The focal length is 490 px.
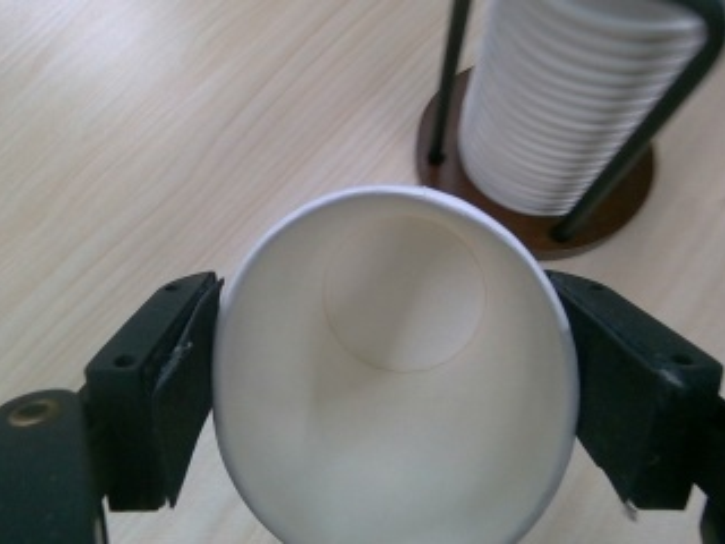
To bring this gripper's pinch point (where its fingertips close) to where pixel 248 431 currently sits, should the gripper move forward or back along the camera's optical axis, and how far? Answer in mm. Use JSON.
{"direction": "back", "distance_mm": 23}

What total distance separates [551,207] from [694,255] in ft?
0.230

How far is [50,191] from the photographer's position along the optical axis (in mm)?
235

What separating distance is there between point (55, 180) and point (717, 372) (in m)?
0.270

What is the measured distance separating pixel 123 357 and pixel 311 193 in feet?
0.577

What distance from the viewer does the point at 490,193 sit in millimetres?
219

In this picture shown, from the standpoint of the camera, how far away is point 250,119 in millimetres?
250

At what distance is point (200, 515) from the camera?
0.606 feet

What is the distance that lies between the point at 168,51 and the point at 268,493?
0.260m

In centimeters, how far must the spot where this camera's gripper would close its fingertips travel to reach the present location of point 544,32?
9.2

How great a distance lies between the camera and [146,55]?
0.874 feet

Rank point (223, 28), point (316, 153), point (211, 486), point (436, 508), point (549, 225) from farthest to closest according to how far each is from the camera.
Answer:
point (223, 28) > point (316, 153) > point (549, 225) > point (211, 486) > point (436, 508)

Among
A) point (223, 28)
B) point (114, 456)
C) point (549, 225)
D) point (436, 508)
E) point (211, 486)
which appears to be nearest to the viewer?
point (114, 456)

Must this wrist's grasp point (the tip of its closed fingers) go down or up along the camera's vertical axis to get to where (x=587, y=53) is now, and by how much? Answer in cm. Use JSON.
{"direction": "up", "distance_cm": 6.7}

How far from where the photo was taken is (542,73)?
0.496ft

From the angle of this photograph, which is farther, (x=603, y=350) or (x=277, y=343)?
(x=277, y=343)

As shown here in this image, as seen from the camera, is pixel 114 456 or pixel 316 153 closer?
pixel 114 456

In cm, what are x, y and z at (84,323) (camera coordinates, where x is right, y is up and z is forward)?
(-12.4, -2.3, 21.1)

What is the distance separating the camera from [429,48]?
0.875 ft

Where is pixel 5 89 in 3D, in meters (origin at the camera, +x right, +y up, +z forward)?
(-0.198, 0.101, 0.258)

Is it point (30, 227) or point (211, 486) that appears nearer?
point (211, 486)

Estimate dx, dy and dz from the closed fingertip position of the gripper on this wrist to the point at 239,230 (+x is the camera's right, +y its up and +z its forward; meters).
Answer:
(-0.060, 0.027, 0.114)

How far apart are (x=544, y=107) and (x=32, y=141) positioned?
0.247 meters

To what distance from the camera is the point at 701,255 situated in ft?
0.732

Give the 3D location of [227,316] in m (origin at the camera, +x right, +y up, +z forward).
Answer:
(-0.024, -0.008, 0.087)

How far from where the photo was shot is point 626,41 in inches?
5.13

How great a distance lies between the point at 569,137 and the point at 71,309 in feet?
0.704
